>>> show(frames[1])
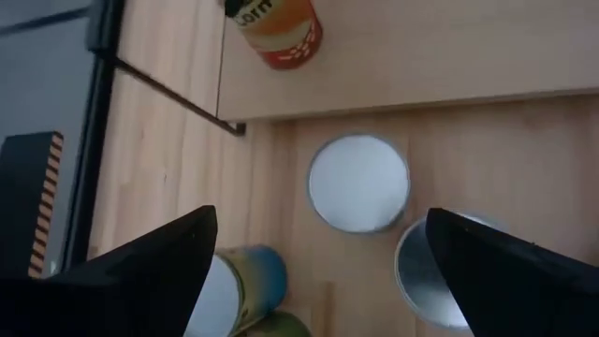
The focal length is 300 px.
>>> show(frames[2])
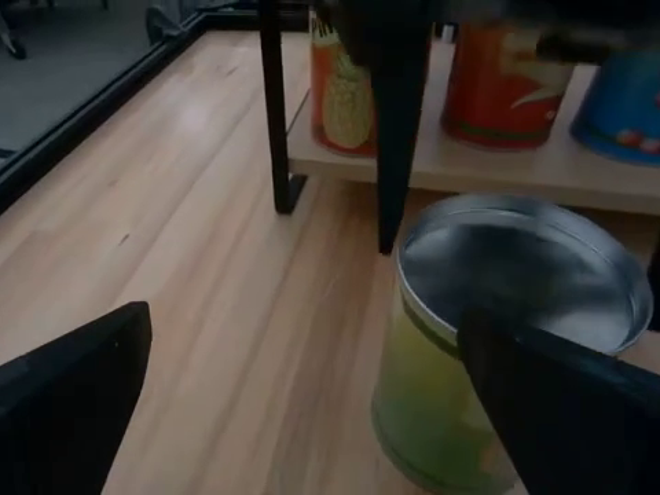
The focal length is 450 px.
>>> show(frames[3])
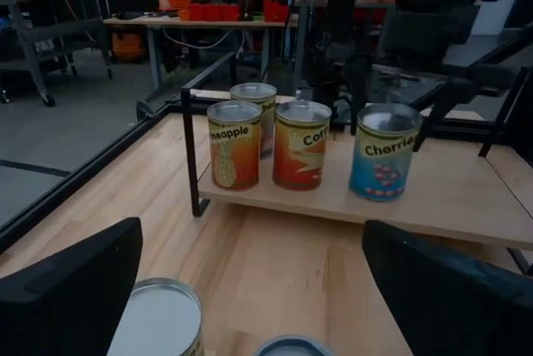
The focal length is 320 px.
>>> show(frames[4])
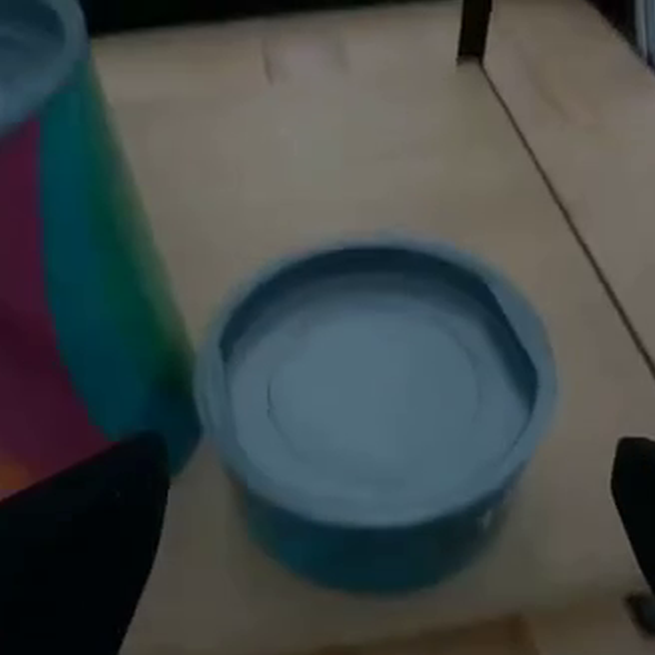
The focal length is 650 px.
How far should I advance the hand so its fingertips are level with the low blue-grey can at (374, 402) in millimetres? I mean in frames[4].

That'd be 14 mm.

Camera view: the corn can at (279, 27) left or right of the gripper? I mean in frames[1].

The answer is left.

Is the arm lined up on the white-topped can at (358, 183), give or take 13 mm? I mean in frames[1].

No.

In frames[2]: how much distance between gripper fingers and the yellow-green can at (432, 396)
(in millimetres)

roughly 56 mm

